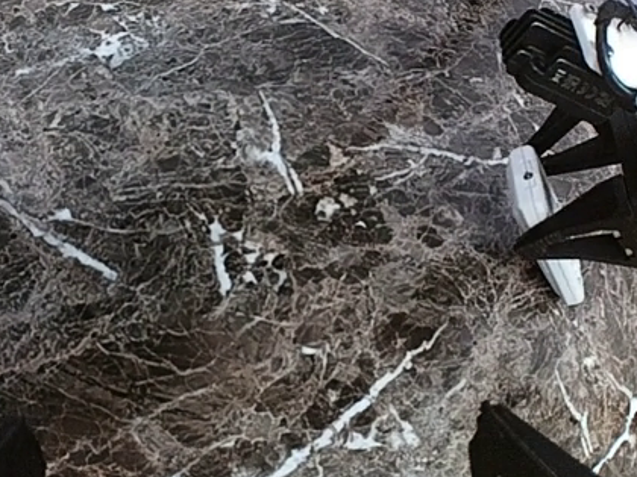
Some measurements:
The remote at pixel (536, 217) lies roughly 20.4 centimetres from the fingertips.
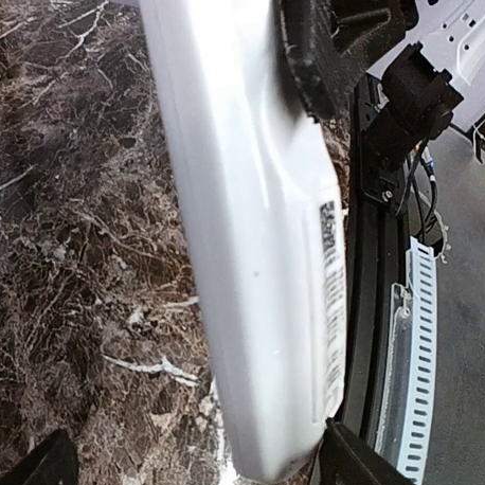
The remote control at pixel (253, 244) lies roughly 6.4 centimetres from the fingertips.
